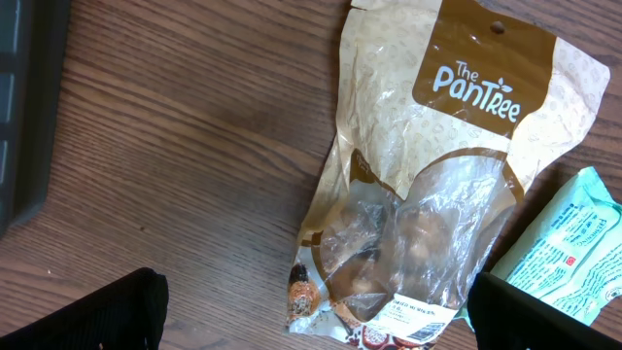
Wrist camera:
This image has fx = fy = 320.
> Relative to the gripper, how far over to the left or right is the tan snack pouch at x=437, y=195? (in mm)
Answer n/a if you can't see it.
70mm right
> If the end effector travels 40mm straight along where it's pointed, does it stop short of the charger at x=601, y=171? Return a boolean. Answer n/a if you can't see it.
n/a
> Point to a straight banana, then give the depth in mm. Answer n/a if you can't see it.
n/a
